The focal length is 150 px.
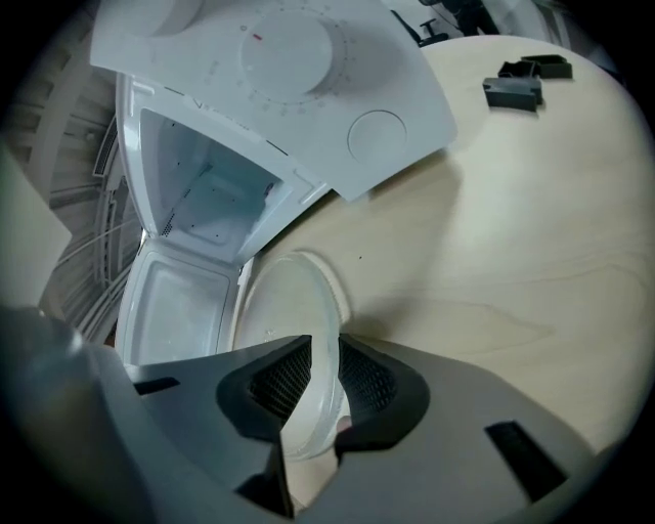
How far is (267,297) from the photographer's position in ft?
0.728

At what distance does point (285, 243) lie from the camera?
9.57 inches

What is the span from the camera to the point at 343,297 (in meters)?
0.119

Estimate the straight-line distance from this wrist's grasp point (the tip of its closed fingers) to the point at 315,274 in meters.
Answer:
0.060

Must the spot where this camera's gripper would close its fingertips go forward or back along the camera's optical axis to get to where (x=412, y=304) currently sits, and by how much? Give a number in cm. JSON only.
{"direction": "back", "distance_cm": 2.7}

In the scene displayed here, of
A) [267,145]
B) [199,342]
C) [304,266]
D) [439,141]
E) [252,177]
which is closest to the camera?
[439,141]

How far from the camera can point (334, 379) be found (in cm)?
10.3

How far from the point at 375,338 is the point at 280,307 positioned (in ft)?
0.424

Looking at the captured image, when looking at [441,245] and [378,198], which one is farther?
[378,198]

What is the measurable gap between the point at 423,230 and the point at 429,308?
48mm

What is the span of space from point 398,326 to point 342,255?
75mm

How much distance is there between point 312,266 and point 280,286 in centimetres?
6.5

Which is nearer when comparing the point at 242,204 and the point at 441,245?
the point at 441,245

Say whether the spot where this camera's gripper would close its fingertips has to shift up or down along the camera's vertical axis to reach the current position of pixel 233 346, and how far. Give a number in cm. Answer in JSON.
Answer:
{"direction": "down", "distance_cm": 14.4}

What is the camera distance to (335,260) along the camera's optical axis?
14.1 centimetres

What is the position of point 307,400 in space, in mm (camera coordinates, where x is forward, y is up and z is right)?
(107, -124, -16)

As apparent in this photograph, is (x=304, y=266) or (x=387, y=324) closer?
(x=387, y=324)

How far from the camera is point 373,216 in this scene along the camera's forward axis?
4.84 inches

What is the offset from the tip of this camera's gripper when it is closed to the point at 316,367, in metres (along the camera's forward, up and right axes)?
(0.009, -0.039, 0.000)

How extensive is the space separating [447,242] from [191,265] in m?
0.418

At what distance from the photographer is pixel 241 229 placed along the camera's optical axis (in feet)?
1.238

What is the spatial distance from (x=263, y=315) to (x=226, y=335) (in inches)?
6.73

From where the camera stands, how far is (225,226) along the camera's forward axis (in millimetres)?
364

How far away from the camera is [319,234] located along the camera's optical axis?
174 millimetres

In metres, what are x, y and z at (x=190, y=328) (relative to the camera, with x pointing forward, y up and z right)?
(0.251, -0.146, -0.287)

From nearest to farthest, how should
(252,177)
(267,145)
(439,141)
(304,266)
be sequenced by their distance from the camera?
1. (439,141)
2. (267,145)
3. (304,266)
4. (252,177)

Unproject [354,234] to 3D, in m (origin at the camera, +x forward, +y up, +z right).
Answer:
(0.132, 0.022, 0.025)
